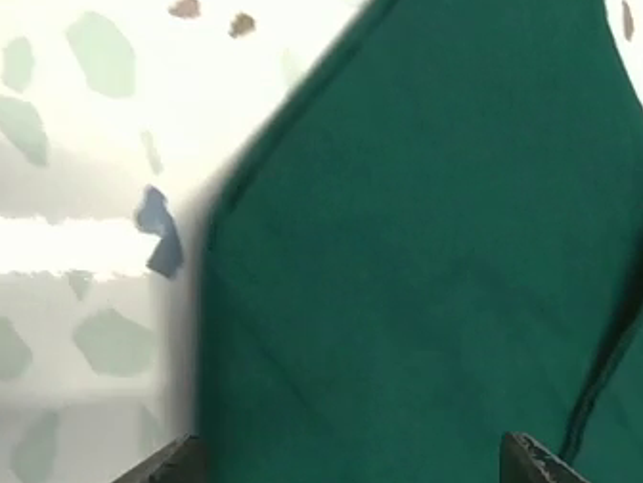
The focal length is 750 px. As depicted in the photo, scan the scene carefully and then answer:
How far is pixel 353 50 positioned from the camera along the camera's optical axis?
0.226 meters

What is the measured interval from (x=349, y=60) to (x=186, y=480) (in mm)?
136

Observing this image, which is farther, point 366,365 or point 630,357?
point 630,357

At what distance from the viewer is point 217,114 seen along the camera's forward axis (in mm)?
198

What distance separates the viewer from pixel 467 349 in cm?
26.1

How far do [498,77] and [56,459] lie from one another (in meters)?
0.191

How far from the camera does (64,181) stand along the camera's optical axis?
172 millimetres

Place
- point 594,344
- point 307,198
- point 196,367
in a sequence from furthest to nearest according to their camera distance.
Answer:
point 594,344 > point 307,198 > point 196,367

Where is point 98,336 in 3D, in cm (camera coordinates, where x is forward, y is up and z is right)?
(17.7, -2.2, -5.1)

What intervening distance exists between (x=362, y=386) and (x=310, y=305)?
33mm

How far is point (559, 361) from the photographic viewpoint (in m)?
0.302

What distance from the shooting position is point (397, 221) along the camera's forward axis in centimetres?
23.7

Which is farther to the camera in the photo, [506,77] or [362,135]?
[506,77]

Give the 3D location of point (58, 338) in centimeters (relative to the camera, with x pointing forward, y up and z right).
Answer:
(17.0, -2.2, -5.8)

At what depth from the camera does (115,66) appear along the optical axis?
0.591 ft

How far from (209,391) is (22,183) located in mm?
66

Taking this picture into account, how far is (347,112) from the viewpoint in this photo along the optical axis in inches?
8.78

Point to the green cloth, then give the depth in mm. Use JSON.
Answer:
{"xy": [421, 319], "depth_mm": 244}
